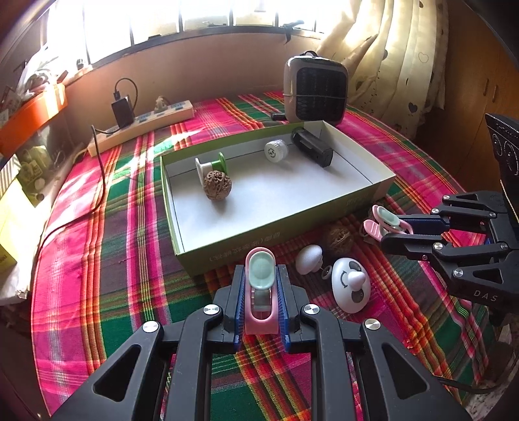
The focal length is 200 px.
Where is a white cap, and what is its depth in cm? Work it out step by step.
Location: (276, 151)
Opposite edges: (272, 141), (280, 161)
Size in pixels = √((280 − 272)² + (161 − 141)²) = 22 px
Physical size ≈ 2.7 cm
Depth = focal length × physical size / size in pixels = 200 × 2.7 / 22 = 24.5 cm
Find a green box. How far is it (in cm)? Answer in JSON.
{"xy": [247, 240], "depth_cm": 14.6}
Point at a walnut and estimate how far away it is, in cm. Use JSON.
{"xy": [217, 185], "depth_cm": 18.9}
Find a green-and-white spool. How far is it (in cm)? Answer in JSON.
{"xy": [211, 165], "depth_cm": 20.6}
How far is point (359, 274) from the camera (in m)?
0.128
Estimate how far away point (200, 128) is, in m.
0.328
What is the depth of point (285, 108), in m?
0.310
